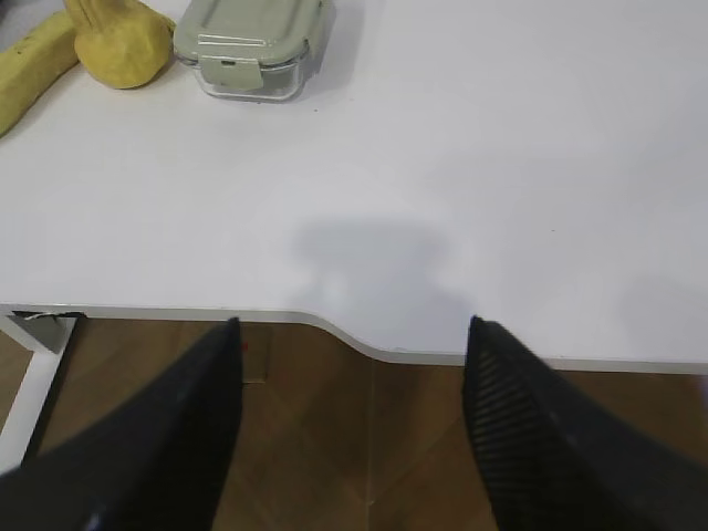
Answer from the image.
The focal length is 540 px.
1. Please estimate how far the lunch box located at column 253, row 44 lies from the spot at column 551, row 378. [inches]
14.2
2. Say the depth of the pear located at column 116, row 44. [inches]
16.6
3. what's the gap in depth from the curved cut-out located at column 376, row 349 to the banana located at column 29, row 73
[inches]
4.6
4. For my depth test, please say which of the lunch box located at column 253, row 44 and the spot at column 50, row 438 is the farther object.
spot at column 50, row 438
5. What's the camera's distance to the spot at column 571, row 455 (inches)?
2.8
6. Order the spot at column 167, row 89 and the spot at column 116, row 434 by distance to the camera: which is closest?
spot at column 116, row 434
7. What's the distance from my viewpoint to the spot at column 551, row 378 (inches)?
3.6
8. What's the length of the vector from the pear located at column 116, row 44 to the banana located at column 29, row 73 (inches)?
3.2
